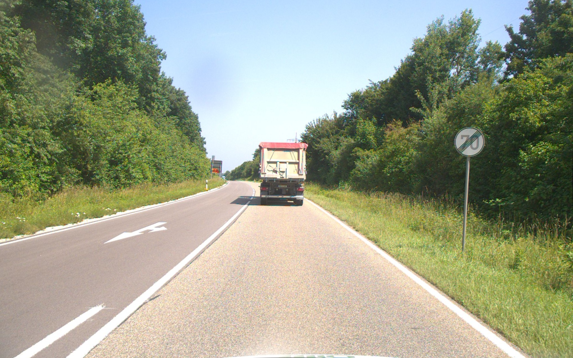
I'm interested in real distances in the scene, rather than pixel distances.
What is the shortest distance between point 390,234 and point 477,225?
264 cm

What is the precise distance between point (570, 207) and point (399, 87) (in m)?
40.4

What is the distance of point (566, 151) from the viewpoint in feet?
38.1

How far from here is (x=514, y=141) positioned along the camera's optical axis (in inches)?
595

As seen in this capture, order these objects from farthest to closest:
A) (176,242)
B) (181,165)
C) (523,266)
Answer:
(181,165), (176,242), (523,266)

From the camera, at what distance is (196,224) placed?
1543cm

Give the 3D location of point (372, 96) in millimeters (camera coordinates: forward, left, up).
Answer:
(54910, -9306, 8609)

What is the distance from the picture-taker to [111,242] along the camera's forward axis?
429 inches

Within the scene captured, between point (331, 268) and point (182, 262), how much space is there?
104 inches

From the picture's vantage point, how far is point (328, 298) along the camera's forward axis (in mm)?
6210

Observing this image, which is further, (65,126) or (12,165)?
(65,126)

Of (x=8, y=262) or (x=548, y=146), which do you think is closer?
(x=8, y=262)

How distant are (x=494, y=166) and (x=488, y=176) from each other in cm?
63

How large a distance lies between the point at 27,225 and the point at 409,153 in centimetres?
2106

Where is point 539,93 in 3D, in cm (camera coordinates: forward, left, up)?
(1468, -755, 239)

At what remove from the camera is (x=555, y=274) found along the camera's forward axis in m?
7.57

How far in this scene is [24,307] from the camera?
554cm

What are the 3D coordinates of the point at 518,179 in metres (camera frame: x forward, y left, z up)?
(14.82, -7.00, -0.11)

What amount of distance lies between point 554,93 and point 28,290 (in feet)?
48.8

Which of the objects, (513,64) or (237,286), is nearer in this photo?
(237,286)

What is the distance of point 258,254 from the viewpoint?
9.77 metres

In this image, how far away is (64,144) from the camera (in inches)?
933

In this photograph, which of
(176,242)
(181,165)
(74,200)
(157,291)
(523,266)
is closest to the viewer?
(157,291)
